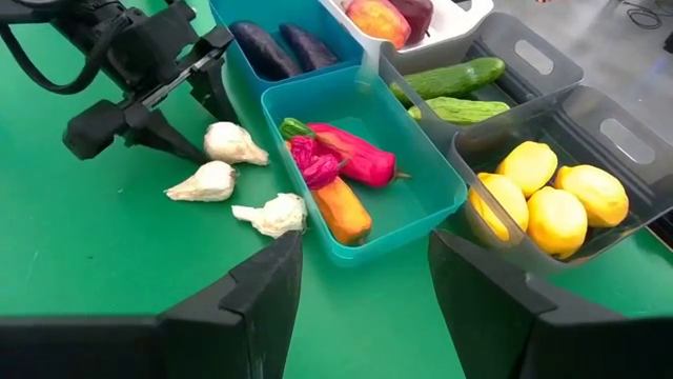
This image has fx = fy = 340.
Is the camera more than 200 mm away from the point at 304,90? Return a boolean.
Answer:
true
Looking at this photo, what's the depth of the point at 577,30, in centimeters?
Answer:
202.2
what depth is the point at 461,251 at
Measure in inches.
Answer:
3.5
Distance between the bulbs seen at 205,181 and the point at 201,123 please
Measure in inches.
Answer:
4.1
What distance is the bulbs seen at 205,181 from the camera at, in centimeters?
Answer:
31.9
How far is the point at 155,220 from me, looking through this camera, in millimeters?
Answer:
322
